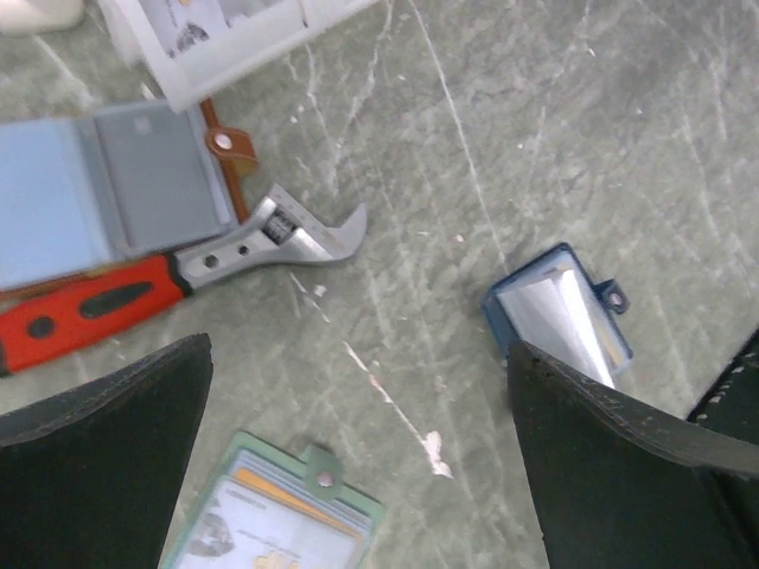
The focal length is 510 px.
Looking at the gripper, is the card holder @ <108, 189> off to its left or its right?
left
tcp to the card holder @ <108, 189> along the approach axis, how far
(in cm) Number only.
15.5
